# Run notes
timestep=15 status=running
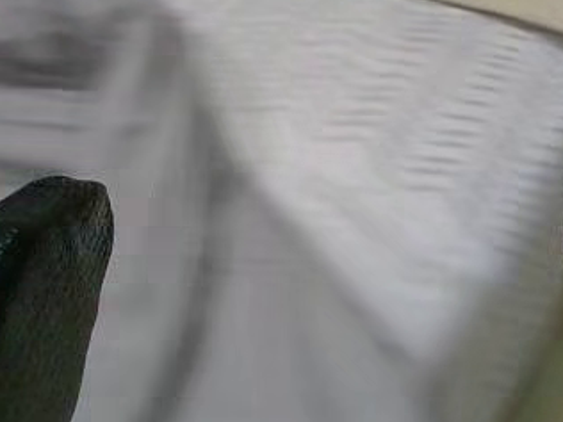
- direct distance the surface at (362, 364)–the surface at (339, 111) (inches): 9.1
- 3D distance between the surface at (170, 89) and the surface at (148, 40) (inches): 1.8
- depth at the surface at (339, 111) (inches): 21.8
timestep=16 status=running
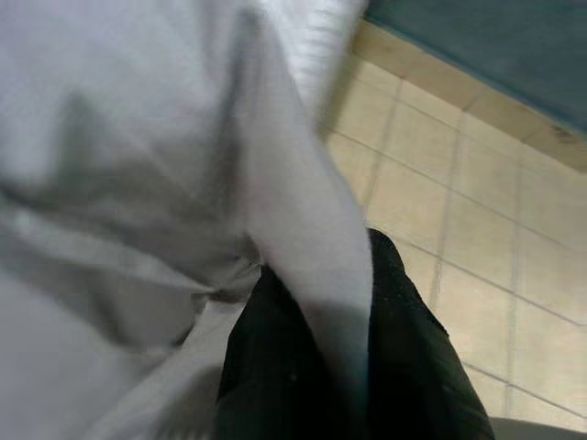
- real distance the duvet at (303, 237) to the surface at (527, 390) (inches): 36.3
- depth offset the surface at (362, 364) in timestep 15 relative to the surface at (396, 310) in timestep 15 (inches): -2.3
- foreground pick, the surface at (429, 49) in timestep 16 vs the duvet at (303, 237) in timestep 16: duvet at (303, 237) in timestep 16
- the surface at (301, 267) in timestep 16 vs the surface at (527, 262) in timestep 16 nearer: surface at (301, 267) in timestep 16
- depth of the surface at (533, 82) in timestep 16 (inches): 36.2
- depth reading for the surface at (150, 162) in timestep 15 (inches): 16.4
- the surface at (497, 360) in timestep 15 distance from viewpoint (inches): 21.5
